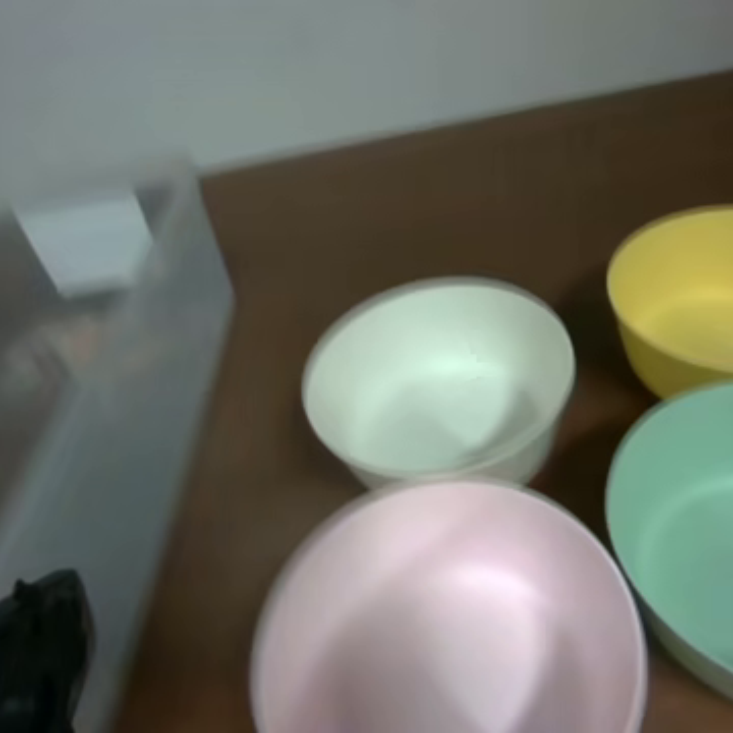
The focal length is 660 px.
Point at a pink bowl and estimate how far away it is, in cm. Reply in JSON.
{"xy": [448, 624], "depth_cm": 24.9}
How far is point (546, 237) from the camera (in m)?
0.435
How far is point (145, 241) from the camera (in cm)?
42.6
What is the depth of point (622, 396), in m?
0.324
